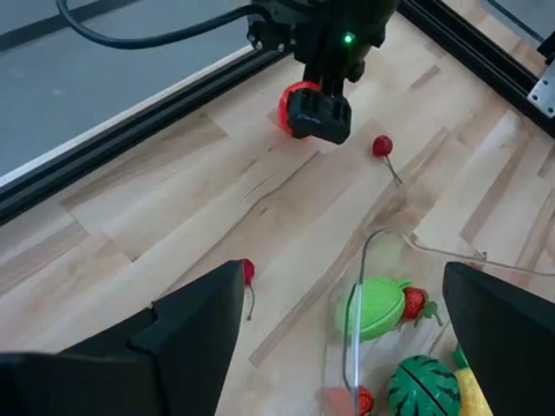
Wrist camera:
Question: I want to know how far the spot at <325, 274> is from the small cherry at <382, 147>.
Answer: I get 17.6cm.

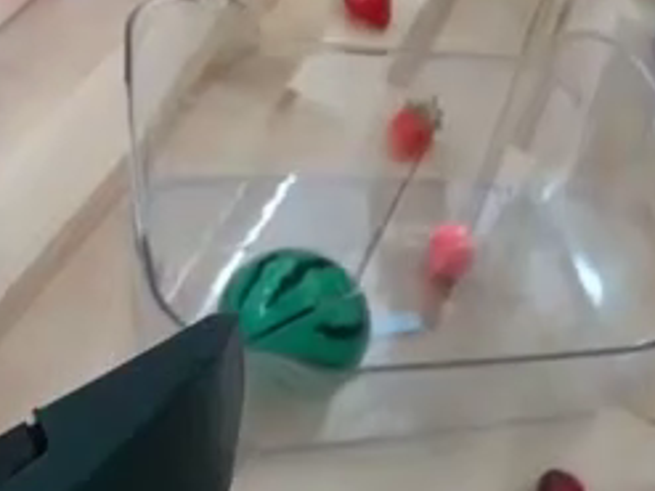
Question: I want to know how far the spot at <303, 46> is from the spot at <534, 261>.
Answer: I get 18.8cm.

